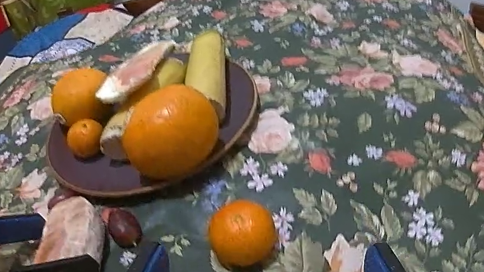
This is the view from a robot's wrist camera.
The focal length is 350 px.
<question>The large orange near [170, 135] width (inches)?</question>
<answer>2.2 inches</answer>
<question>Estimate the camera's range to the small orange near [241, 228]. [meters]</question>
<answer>0.180 meters</answer>
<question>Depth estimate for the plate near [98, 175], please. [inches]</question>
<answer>9.9 inches</answer>
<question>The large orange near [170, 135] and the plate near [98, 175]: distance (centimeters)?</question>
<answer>9.2 centimeters</answer>
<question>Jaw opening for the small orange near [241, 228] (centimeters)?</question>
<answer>3.6 centimeters</answer>
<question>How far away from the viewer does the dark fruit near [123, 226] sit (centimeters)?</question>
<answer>20.3 centimeters</answer>
